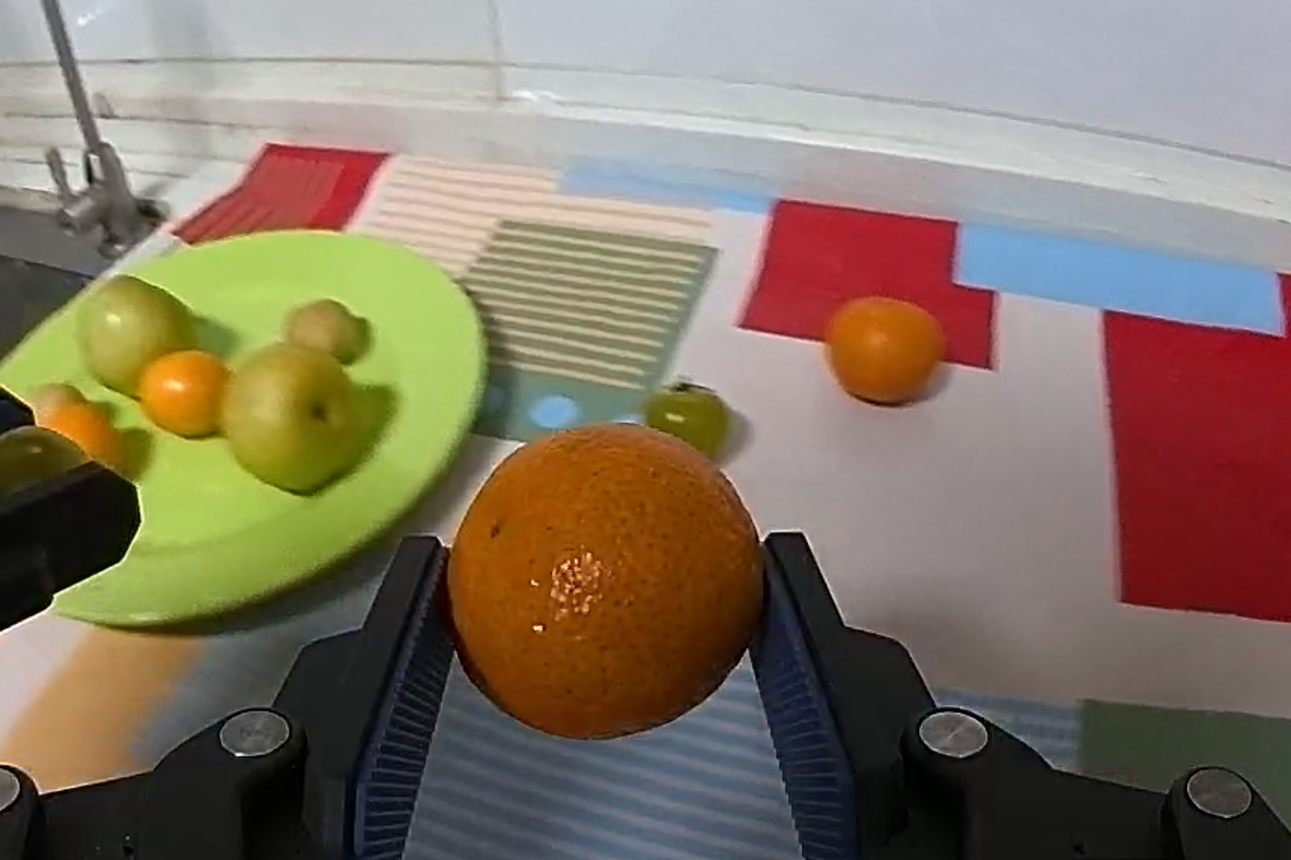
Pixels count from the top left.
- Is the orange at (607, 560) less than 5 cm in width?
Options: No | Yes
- Yes
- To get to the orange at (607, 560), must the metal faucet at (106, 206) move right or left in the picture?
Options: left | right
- right
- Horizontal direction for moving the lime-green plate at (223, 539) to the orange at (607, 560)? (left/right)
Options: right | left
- right
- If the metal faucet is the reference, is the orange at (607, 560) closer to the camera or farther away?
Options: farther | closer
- closer
